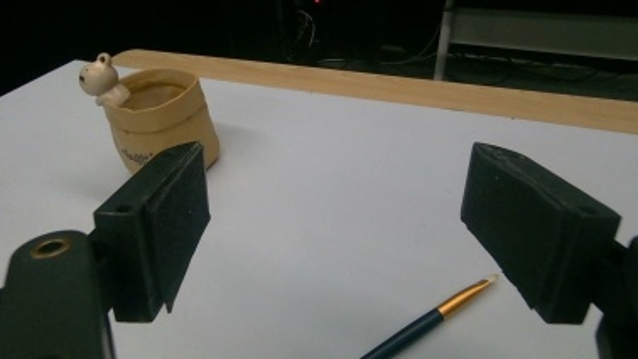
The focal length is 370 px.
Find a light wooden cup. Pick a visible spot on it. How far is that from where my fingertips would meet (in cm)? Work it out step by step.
Where the fingertips would meet: pixel (335, 178), depth ≈ 11.2 cm
Light wooden cup: pixel (159, 120), depth ≈ 25.9 cm
Ahead = object depth - fingertip depth = 25.9 - 11.2 = 14.7 cm
Right of the fingertips ≈ -11.3 cm
Down from the fingertips ≈ -3.2 cm
Distance = sqrt(ahead^2 + right^2 + down^2) = sqrt(14.7^2 + (-11.3)^2 + (-3.2)^2) = 18.8 cm
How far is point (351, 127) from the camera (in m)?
0.344
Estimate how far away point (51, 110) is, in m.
0.435
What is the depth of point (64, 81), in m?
0.497
